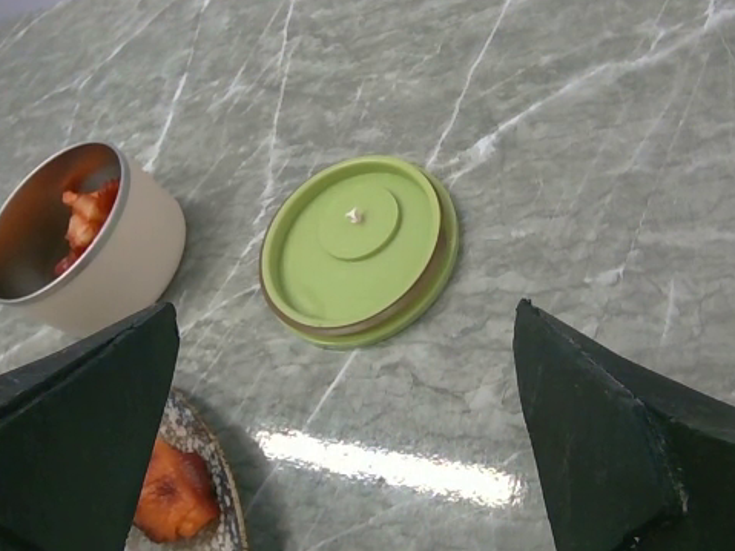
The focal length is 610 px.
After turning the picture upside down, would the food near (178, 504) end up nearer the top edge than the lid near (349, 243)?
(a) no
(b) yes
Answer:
b
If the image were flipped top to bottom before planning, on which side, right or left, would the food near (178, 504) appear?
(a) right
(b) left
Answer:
b
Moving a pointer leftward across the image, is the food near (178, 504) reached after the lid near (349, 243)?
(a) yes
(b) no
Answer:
a
